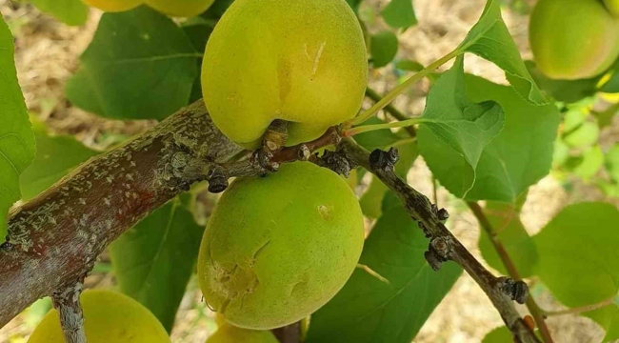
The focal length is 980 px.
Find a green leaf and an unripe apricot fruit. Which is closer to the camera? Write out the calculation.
Green leaf: pixel (501, 152), depth ≈ 32.9 cm
Unripe apricot fruit: pixel (280, 246), depth ≈ 24.0 cm
Compare the depths: 24.0 < 32.9
Closer to the camera: unripe apricot fruit
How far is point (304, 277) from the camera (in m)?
0.24
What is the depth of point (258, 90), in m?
0.23
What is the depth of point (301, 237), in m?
0.24
